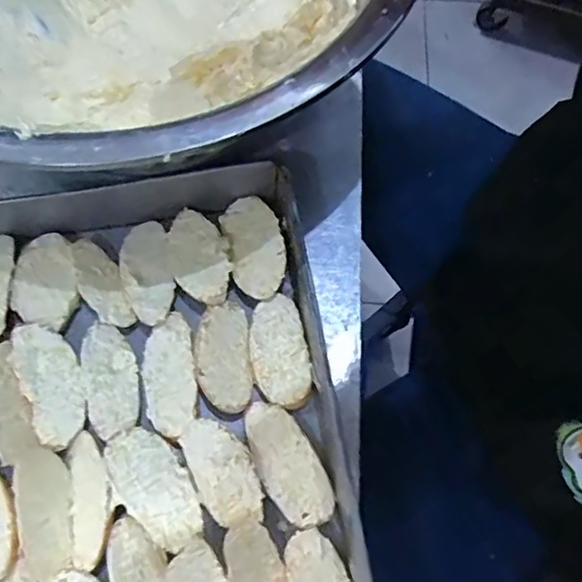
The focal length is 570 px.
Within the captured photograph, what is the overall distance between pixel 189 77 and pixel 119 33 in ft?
0.447

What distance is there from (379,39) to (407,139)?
0.202 m

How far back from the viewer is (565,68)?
4.393 ft

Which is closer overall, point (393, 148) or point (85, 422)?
point (85, 422)

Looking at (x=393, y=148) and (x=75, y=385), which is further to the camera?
(x=393, y=148)

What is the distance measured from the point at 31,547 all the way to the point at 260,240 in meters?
0.267

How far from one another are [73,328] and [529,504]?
0.413 metres

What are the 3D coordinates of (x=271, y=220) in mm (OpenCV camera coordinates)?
(-16, -57, 464)

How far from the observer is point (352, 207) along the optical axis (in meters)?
0.503

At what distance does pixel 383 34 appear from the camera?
1.223ft

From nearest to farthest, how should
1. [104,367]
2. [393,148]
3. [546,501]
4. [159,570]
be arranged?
1. [159,570]
2. [104,367]
3. [546,501]
4. [393,148]

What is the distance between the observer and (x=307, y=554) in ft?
1.258

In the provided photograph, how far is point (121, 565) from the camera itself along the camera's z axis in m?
0.374

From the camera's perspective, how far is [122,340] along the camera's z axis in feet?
1.428

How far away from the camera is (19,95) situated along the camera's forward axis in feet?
1.561

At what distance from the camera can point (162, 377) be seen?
42.9 cm

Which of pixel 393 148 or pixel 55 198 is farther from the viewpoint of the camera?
pixel 393 148

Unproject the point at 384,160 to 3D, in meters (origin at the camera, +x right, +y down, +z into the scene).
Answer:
(0.091, -0.126, 0.558)

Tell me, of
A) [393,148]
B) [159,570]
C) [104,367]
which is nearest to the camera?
[159,570]

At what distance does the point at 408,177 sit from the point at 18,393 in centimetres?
39.5

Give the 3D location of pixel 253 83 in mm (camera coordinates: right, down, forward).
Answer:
(-28, -155, 428)

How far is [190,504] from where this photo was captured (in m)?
0.392

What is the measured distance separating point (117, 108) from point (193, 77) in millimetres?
65
